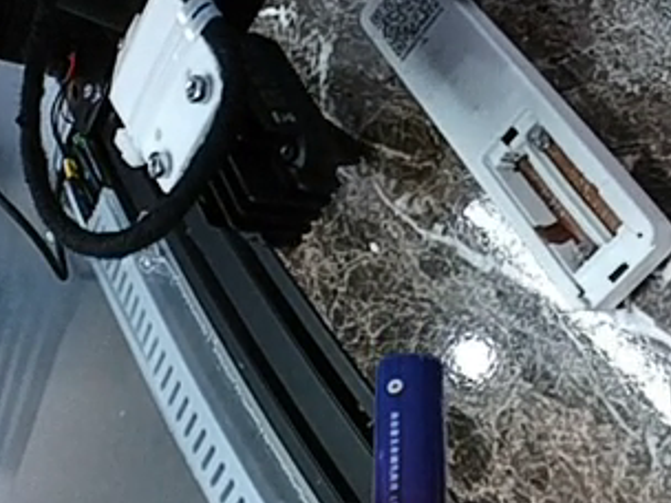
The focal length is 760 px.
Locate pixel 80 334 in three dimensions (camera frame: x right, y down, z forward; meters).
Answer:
(-0.171, 0.058, 0.488)

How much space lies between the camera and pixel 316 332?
12.60 inches

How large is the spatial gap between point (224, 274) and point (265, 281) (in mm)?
34

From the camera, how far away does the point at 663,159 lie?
0.695 ft

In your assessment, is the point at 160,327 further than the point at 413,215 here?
Yes

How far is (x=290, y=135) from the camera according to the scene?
0.561ft

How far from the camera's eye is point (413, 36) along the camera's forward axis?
0.262m

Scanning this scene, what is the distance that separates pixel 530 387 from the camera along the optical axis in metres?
0.243

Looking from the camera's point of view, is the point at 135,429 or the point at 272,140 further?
the point at 135,429

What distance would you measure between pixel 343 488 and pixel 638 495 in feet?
0.428

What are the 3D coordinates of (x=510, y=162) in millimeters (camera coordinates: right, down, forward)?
(55, -28, 231)

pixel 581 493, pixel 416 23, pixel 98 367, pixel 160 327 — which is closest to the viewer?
pixel 581 493

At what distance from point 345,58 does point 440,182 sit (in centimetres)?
8.0

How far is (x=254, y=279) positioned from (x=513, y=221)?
0.158 metres

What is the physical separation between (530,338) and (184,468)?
22.0 centimetres

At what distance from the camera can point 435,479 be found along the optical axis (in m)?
0.099

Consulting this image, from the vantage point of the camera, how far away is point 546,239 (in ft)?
0.724

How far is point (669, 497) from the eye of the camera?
204 mm

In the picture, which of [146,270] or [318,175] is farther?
[146,270]

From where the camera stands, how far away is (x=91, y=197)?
1.590ft

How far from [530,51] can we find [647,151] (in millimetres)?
59

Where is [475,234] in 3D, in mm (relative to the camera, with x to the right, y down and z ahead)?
(49, -6, 263)

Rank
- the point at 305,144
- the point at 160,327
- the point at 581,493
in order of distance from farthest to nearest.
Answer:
the point at 160,327 → the point at 581,493 → the point at 305,144
